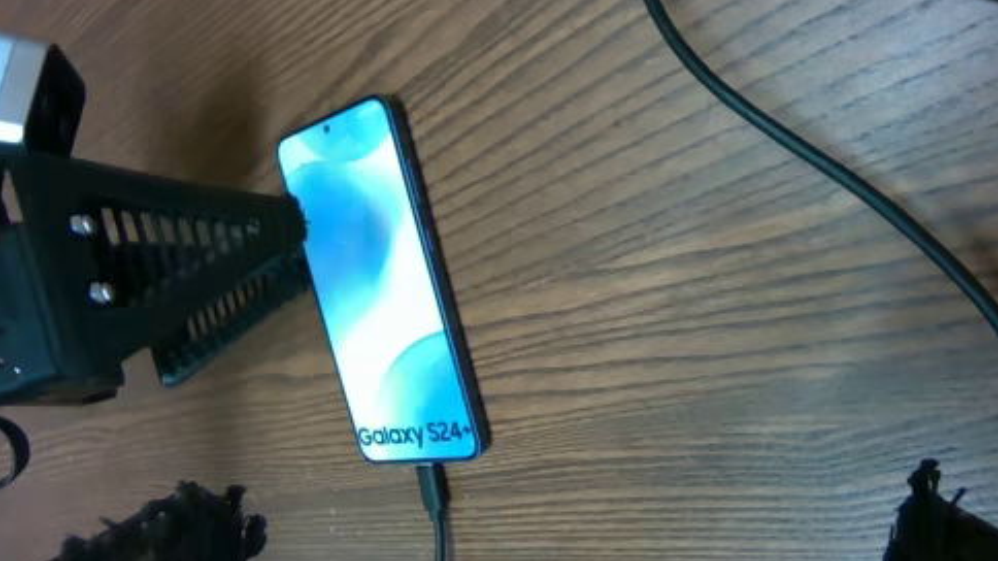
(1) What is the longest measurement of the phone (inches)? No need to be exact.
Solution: 6
